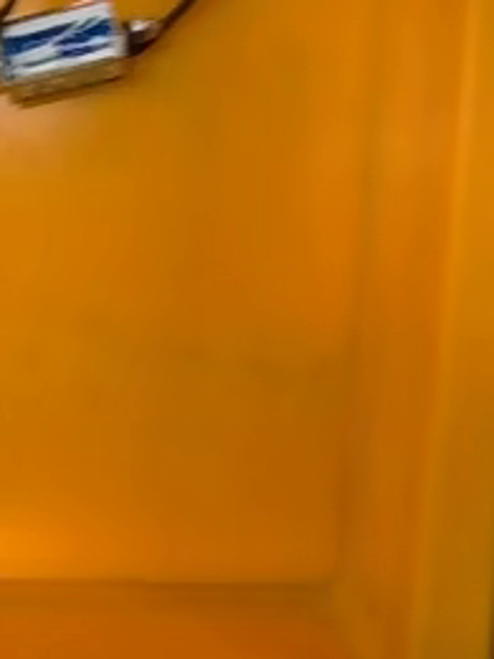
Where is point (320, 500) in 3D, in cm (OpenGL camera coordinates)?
(2.0, -4.7, -26.9)

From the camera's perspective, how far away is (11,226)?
10.00 inches

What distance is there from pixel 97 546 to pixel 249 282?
0.265 feet

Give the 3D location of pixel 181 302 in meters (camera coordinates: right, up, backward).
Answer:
(-0.017, 0.007, -0.260)

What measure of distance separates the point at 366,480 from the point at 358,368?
30 millimetres

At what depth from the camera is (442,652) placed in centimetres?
20.5

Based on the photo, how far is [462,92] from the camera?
198 millimetres

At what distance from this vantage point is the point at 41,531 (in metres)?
0.261

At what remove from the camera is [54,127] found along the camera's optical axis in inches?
9.97

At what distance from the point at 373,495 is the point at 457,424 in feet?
0.162

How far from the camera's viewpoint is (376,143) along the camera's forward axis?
25.8 centimetres

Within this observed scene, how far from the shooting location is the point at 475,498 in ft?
0.668

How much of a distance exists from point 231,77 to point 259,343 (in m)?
0.068

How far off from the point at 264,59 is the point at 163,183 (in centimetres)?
4.0

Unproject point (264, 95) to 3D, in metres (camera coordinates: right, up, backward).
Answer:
(0.004, 0.059, -0.258)

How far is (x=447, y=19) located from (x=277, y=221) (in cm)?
7.1

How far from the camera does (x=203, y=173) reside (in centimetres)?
25.8

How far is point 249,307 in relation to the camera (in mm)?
262
